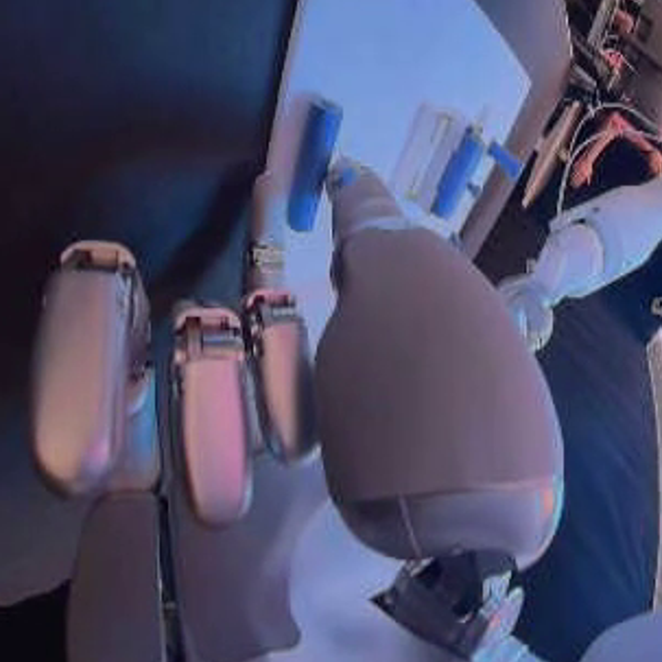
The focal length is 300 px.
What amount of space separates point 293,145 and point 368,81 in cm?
4.7

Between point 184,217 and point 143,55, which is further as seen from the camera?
point 184,217

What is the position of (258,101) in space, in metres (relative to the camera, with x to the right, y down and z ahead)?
(-0.027, -0.069, 0.095)

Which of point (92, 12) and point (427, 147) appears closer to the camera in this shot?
point (92, 12)

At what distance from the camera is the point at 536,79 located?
0.30 m

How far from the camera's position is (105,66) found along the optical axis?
0.05 metres

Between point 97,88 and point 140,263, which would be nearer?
point 97,88

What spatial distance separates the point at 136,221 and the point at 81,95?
0.144 feet

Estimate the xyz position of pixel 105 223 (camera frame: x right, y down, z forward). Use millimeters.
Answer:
(-81, -28, 84)

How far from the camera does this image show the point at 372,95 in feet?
0.42

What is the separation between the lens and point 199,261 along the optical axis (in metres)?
0.13

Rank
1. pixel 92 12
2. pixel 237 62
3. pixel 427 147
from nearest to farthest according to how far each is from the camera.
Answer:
pixel 92 12 → pixel 237 62 → pixel 427 147

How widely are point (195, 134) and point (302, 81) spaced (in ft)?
0.15

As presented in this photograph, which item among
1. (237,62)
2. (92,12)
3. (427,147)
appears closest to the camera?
(92,12)

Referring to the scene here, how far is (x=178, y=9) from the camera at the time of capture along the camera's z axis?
2.20 inches

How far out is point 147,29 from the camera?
2.13 inches

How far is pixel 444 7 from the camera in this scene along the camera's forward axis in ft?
0.38

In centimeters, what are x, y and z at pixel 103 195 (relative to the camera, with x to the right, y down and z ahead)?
(-7.8, -3.4, 7.7)

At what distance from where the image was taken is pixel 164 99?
0.235ft

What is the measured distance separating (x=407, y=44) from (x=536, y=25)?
25.9cm

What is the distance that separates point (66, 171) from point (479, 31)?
9.89 inches

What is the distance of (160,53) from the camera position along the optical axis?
2.41 inches

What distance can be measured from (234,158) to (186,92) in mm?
32
